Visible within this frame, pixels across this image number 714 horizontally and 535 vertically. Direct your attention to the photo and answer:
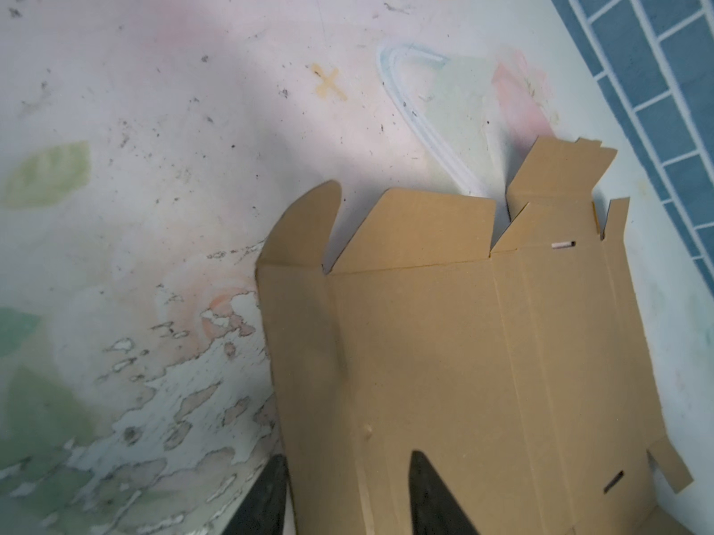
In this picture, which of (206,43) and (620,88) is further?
(620,88)

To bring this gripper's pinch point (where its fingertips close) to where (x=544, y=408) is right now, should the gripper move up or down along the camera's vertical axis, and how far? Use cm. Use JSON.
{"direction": "down", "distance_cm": 3.6}

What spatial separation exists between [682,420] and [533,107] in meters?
0.398

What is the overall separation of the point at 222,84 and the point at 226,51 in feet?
0.057

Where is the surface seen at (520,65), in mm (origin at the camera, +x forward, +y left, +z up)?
(309, -155, 178)

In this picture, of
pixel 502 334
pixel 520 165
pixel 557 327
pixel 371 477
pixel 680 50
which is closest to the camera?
pixel 371 477

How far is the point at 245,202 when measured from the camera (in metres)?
0.140

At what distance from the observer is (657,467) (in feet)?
0.964

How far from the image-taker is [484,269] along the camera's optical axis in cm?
20.6

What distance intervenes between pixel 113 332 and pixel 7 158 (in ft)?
0.212

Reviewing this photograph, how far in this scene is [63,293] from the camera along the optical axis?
100 mm

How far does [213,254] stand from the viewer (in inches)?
5.04

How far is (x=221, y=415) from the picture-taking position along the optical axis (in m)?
0.116

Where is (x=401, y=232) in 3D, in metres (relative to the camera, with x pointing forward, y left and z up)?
(0.164, -0.023, 0.017)

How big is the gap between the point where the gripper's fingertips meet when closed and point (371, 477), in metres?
0.053

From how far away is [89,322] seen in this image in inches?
4.01

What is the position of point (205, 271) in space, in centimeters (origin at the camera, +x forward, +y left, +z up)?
(12.5, 6.5, -0.2)

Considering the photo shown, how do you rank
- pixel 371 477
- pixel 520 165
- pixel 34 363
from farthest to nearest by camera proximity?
pixel 520 165
pixel 371 477
pixel 34 363

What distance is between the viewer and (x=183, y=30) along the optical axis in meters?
0.142

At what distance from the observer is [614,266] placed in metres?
0.318

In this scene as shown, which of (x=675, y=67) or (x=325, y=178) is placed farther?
(x=675, y=67)

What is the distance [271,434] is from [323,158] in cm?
13.2

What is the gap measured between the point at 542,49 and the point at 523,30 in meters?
0.033

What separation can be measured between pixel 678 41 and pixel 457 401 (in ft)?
1.569

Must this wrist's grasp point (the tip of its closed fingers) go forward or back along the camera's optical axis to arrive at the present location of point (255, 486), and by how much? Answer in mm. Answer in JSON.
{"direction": "back", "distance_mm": 17}

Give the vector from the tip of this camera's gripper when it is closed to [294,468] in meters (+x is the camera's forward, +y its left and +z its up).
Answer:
(0.013, 0.018, -0.010)

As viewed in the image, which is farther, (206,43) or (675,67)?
(675,67)
